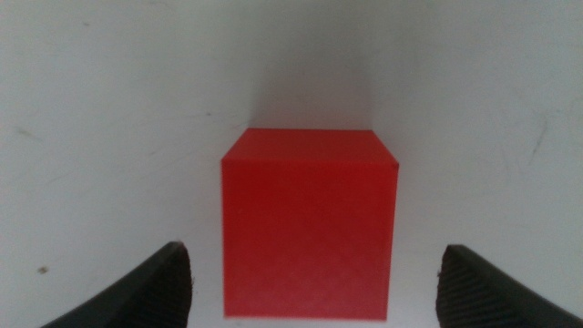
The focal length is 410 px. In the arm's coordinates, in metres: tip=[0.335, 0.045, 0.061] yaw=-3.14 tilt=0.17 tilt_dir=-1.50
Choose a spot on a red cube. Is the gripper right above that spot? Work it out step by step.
Red cube: at (310, 223)
Going straight down, the gripper lands at: (310, 277)
Offset right in the picture ≈ -0.001 m
Offset up in the picture ≈ 0.018 m
Picture right, in the arm's axes = (cos(yaw), sin(yaw)) = (cos(-3.14), sin(-3.14)) = (-1.000, -0.002)
Picture up, in the arm's axes = (-sin(yaw), cos(yaw)) = (0.002, -1.000)
Move = offset right · picture right + offset up · picture up = -0.001 · (-1.000, -0.002) + 0.018 · (0.002, -1.000) = (0.001, -0.018) m
New position = tip + move = (0.335, 0.045) + (0.001, -0.018) = (0.336, 0.027) m
Distance to move = √(0.001² + (-0.018)²) = 0.018 m
Lined up (within 0.02 m)? 0.018 < 0.02, so yes
